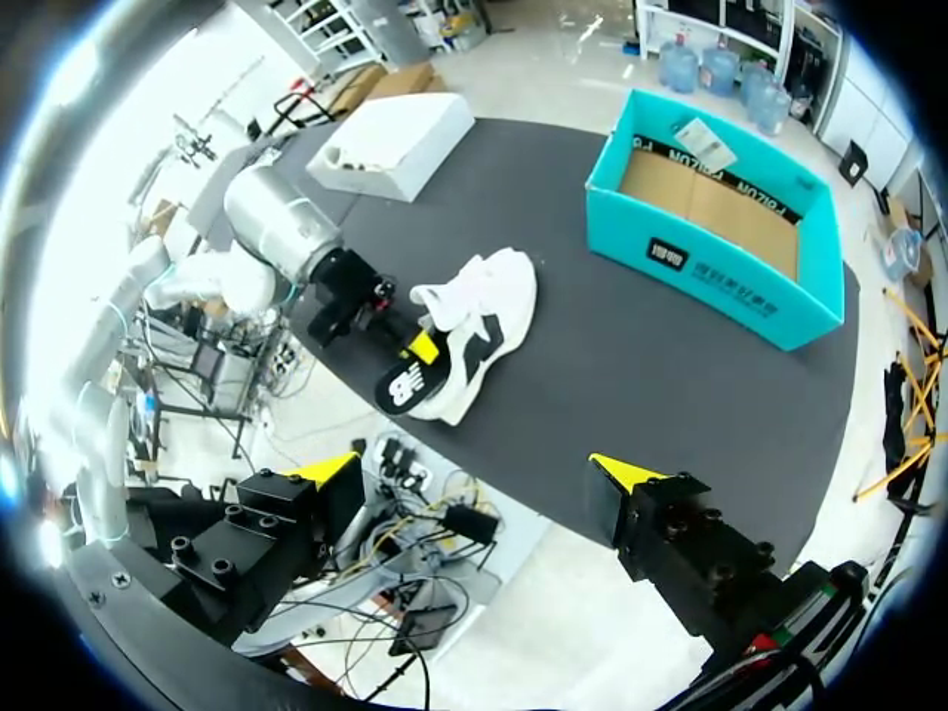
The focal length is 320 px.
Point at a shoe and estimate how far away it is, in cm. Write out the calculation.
Pixel: (485, 307)
Edge pixels: (472, 400), (474, 258)
Size in the image = √((474 − 472)² + (400 − 258)²) = 142 px
Physical size ≈ 20.5 cm
Distance = focal length × physical size ÷ size in the image = 320 × 20.5 ÷ 142 = 46.2 cm
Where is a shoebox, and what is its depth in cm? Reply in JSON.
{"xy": [696, 203], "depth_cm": 41.9}
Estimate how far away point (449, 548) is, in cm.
102.6
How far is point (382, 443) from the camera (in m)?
1.219
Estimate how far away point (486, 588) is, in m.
0.855
